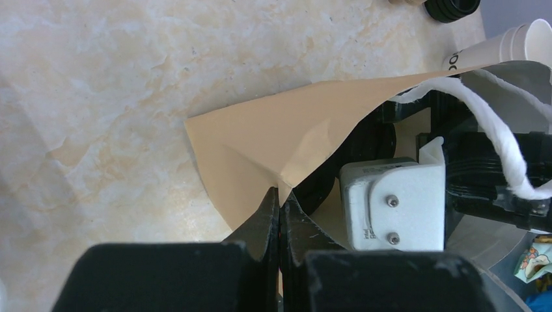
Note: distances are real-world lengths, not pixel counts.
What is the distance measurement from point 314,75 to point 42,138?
0.355 metres

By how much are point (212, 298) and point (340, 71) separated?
0.464m

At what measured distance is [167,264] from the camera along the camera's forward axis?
0.105 ft

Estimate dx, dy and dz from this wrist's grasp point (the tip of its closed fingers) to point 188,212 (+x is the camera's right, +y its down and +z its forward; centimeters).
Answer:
(-12.1, 5.5, 22.1)

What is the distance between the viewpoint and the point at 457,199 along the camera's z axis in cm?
17.8

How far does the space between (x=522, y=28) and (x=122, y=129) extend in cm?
58.7

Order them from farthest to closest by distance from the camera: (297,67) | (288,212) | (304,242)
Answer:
(297,67) > (288,212) > (304,242)

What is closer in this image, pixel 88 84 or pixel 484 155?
pixel 484 155

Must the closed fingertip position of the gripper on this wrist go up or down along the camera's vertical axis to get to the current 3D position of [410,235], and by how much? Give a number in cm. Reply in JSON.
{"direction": "down", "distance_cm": 1.9}

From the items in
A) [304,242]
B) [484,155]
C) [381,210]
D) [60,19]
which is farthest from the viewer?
[60,19]

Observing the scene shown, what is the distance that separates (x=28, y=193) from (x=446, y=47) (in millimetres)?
700

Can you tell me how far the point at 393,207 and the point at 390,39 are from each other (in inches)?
17.72

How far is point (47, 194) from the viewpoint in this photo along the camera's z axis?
309mm

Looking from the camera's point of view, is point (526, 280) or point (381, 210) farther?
point (526, 280)

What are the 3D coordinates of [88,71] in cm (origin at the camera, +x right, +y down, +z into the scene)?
(-22.0, -9.7, 31.9)

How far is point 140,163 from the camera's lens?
0.344 m

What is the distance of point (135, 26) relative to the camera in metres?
0.335

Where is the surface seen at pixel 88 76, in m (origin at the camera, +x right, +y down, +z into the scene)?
(-0.220, -0.091, 0.319)

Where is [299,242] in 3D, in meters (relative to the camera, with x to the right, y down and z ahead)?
(0.005, 0.023, 0.076)

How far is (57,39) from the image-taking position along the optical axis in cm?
30.6

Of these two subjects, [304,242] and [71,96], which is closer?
[304,242]

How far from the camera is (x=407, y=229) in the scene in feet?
0.442

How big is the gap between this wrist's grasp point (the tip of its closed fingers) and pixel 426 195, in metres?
0.071

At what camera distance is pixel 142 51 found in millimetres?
340

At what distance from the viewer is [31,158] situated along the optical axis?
0.989 feet

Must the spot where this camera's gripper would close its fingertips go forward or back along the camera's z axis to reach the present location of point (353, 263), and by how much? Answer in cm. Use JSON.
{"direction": "back", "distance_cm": 11.7}

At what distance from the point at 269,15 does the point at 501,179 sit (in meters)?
0.355
